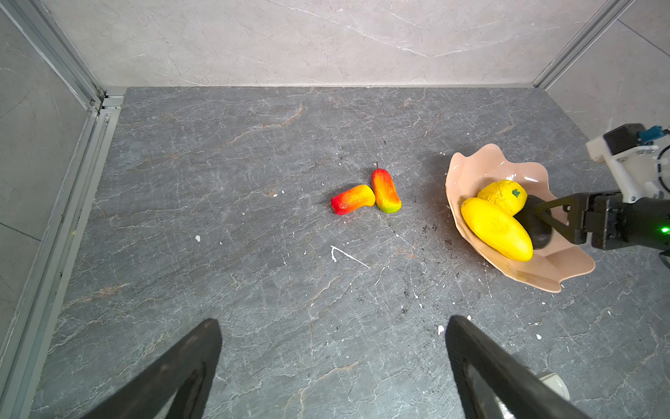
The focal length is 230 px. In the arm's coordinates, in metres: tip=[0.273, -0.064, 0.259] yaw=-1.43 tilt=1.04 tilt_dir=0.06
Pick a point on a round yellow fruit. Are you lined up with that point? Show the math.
Round yellow fruit: at (506, 194)
Where the gripper would land if it went straight down: (307, 354)
Offset right in the image ≈ 0.324 m
Offset up in the image ≈ 0.214 m
Image right, in the arm's axes = (cos(yaw), sin(yaw)) = (cos(-1.43), sin(-1.43)) = (0.140, -0.990)
Image up, in the arm's axes = (-sin(yaw), cos(yaw)) = (0.990, 0.140)
Move = offset right * image right + offset up * image up = 0.324 * (0.140, -0.990) + 0.214 * (0.990, 0.140) = (0.257, -0.291) m
New position = tip + move = (0.273, -0.064) + (0.257, -0.291) = (0.530, -0.355) m
Distance to move = sqrt(0.257^2 + (-0.291)^2) = 0.388 m
Lined up (within 0.02 m)? 0.388 >= 0.02, so no
